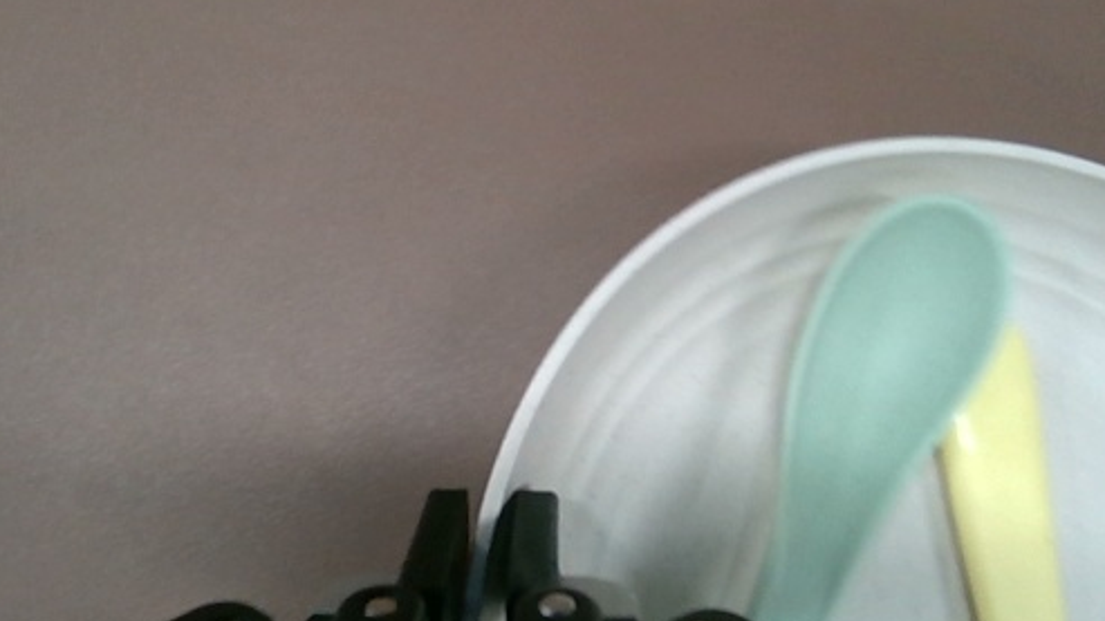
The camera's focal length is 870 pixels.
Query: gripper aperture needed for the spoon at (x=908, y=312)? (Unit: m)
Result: 0.034 meters or so.
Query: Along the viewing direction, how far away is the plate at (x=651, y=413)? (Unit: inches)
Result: I'd say 7.3 inches.
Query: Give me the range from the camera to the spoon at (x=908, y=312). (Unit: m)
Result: It's about 0.192 meters away.
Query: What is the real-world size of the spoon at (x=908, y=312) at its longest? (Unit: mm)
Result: 90 millimeters.
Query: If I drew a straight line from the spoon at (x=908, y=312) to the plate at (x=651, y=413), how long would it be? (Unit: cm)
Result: My estimate is 6.2 centimeters.
